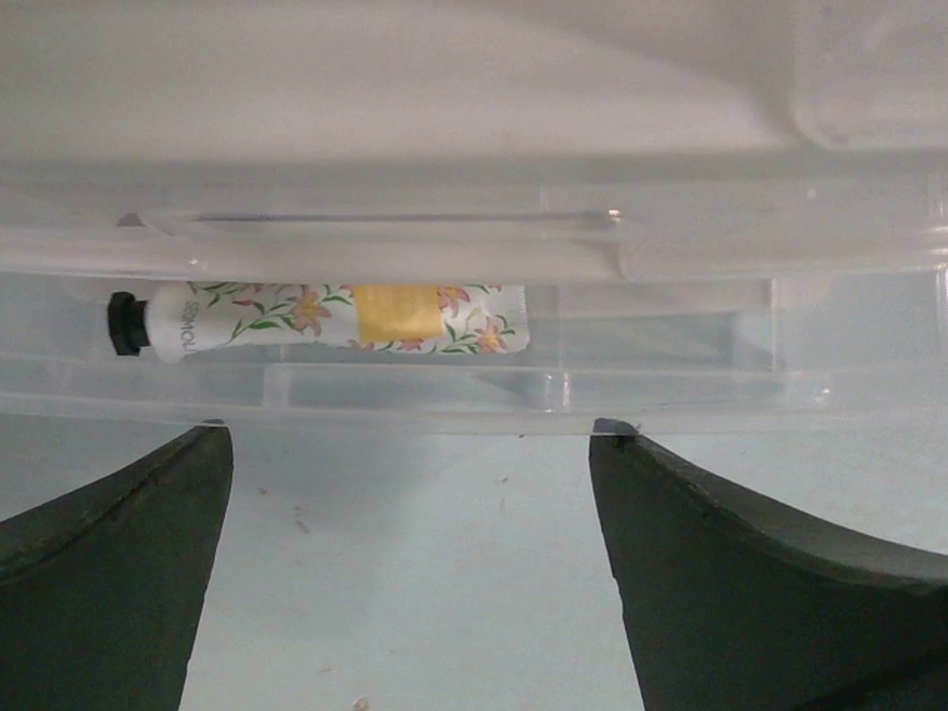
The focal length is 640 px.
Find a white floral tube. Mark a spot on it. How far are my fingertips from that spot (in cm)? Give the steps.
Where the fingertips would meet: at (409, 434), depth ≈ 14.9 cm
White floral tube: at (202, 314), depth ≈ 17.5 cm
Forward = object depth − fingertip depth = 17.5 − 14.9 = 2.6 cm
Right of the fingertips ≈ -5.7 cm
Down from the fingertips ≈ -3.0 cm
Distance = √(forward² + right² + down²) = √(2.6² + (-5.7)² + (-3.0)²) = 6.9 cm
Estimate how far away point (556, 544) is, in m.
0.19
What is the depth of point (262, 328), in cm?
17.4
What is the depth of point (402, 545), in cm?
19.2
